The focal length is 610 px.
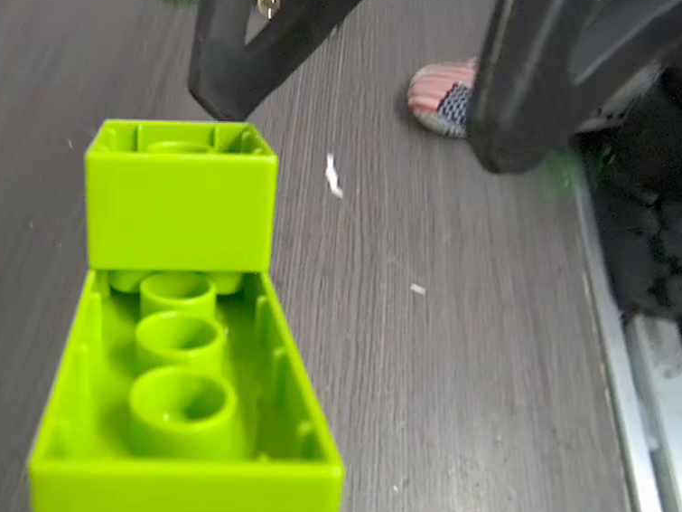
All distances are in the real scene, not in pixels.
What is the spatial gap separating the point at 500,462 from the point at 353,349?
84 millimetres

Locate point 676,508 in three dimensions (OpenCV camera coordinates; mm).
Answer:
(148, 112, 345)

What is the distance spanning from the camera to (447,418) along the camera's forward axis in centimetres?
33.9

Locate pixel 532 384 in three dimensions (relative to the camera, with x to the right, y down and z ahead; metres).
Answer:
(0.094, 0.063, 0.364)

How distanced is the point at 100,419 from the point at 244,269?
0.034 meters

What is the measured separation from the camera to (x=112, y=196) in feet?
0.291

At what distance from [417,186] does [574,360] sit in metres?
0.131

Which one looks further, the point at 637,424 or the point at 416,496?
the point at 637,424

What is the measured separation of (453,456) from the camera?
0.327 metres

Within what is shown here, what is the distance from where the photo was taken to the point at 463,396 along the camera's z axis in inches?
13.73

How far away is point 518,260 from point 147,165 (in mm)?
349

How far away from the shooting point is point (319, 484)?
65 millimetres

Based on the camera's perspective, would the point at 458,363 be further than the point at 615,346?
No

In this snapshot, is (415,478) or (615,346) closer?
(415,478)

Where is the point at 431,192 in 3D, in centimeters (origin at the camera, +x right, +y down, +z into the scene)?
(5.3, -3.9, 43.0)

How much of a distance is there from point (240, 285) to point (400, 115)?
1.263ft

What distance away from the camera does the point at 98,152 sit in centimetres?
8.7

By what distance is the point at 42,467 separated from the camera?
0.058m

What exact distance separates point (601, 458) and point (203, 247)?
0.305m

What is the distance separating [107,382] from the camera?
7.9cm

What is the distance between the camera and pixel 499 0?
0.332 feet

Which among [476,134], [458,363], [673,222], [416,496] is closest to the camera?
[476,134]

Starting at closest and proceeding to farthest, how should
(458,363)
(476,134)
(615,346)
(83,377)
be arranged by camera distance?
(83,377) → (476,134) → (458,363) → (615,346)
